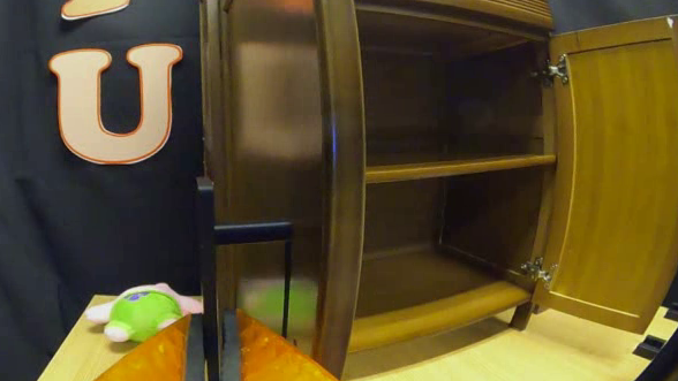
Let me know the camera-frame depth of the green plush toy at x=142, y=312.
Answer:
roughly 21.4 inches
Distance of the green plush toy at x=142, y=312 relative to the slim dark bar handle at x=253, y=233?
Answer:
roughly 21.6 inches
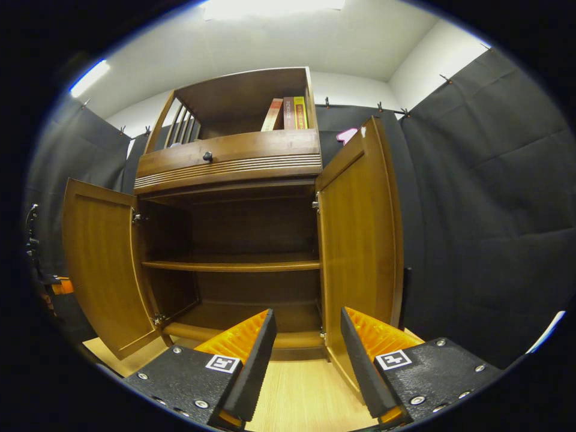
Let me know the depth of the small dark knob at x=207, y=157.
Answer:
roughly 17.3 inches
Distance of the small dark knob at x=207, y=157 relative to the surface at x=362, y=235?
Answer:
roughly 16.3 inches
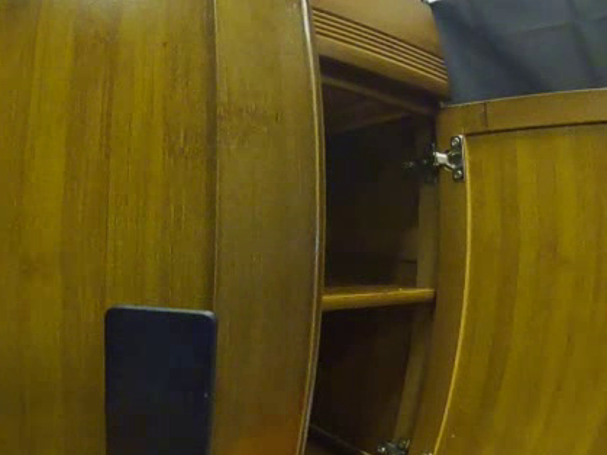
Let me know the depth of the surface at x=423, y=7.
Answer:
roughly 19.8 inches
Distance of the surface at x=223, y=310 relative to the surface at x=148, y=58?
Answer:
roughly 4.3 inches
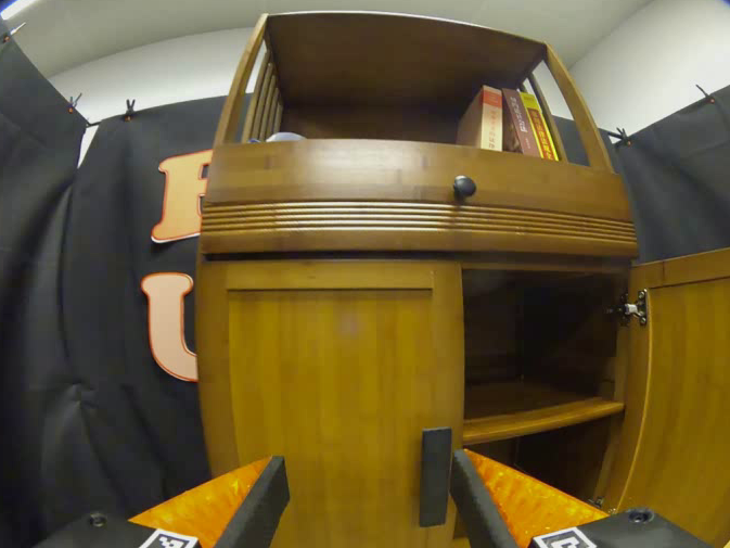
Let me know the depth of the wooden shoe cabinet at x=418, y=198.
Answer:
roughly 13.9 inches
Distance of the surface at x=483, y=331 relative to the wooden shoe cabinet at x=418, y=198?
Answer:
roughly 16.5 inches
